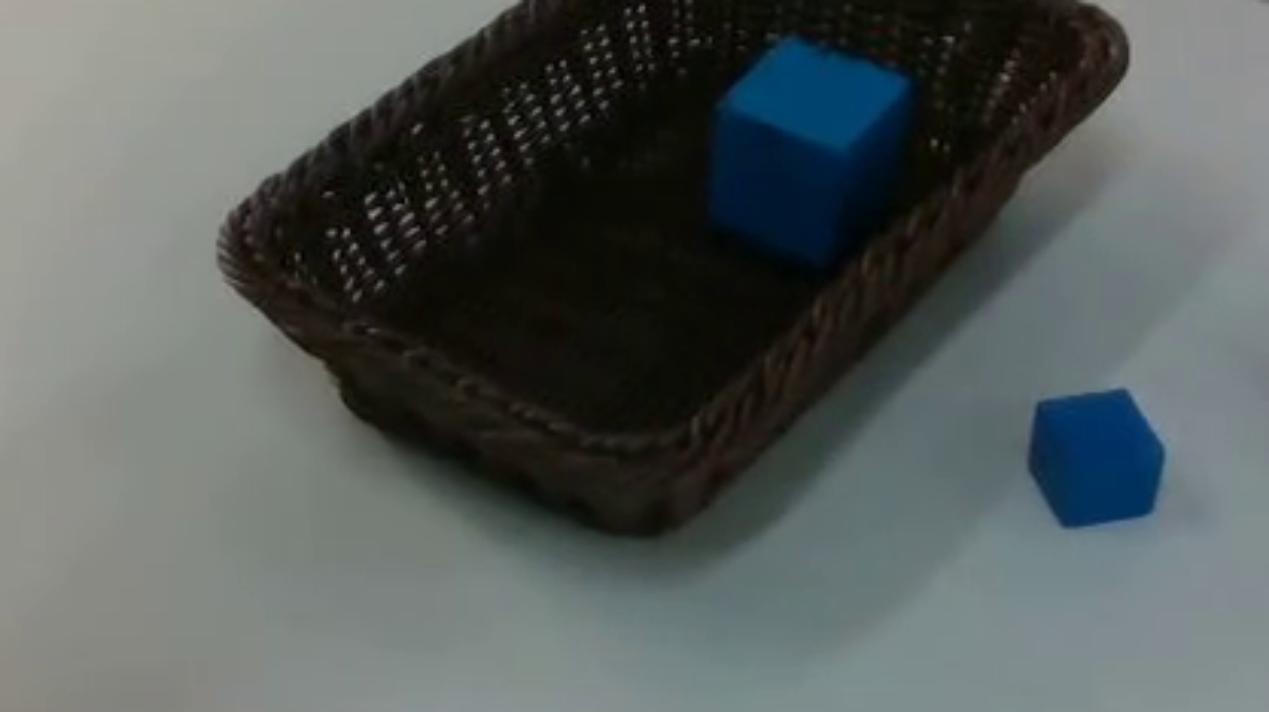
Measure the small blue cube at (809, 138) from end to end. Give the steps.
Real size ≈ 7.1 cm
Edge pixels: (773, 254), (836, 56)
Apparent size = √((836 - 773)² + (254 - 56)²) = 208 px
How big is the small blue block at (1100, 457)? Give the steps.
Real size ≈ 4.0 cm
Edge pixels: (1030, 468), (1162, 449)
Apparent size = √((1162 - 1030)² + (468 - 449)²) = 133 px
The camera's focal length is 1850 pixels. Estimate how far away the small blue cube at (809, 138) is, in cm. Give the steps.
Depth = focal length · real size / apparent size = 1850 · 7.1 / 208 = 63.1 cm
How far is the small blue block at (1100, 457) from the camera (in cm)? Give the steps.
Depth = focal length · real size / apparent size = 1850 · 4.0 / 133 = 55.6 cm
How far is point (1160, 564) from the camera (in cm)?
56.5
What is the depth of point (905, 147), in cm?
66.2
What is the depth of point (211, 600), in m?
0.575
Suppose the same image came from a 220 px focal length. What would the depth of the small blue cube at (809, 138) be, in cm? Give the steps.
Depth = focal length · real size / apparent size = 220 · 7.1 / 208 = 7.5 cm
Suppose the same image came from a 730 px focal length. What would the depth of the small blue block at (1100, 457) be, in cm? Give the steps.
Depth = focal length · real size / apparent size = 730 · 4.0 / 133 = 22.0 cm
